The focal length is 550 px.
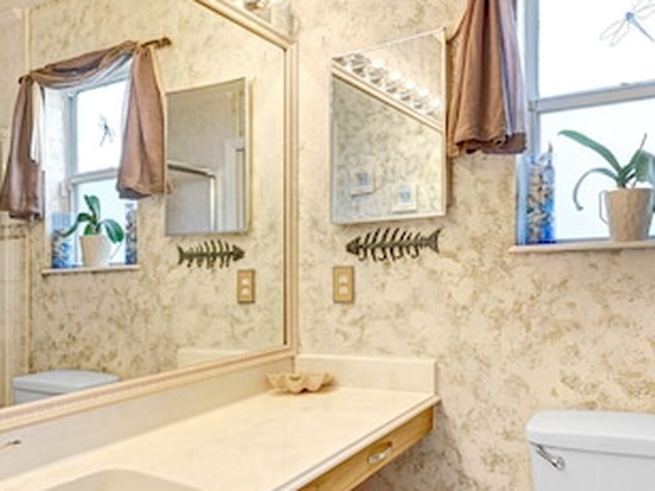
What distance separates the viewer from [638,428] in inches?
48.9

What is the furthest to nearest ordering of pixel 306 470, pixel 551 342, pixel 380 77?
pixel 380 77 > pixel 551 342 > pixel 306 470

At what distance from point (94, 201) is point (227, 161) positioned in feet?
1.54

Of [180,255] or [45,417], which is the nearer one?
[45,417]

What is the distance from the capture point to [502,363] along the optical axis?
157 cm

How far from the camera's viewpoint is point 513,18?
1.54 m

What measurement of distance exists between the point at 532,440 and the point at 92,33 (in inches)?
58.0

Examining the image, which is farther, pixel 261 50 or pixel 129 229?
pixel 261 50

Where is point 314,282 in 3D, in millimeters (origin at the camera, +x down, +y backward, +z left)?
(134, -1964, 28)

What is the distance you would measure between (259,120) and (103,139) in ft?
1.88

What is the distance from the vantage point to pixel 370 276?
72.0 inches

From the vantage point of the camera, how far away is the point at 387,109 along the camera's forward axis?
1.80m

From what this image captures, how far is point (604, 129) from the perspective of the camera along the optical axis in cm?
151

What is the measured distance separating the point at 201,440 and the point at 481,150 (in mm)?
1061

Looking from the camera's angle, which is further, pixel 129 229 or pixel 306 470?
pixel 129 229

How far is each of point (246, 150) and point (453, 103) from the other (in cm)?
70

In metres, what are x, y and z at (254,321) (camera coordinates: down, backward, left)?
(0.25, -1.85, 0.22)

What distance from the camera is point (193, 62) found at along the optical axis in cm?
170

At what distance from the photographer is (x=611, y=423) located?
4.21 feet

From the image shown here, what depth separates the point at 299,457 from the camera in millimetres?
1184

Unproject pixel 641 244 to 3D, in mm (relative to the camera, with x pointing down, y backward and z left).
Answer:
(-2, -1304, -802)

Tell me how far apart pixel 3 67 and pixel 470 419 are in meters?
1.46

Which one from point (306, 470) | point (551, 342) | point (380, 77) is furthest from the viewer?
point (380, 77)
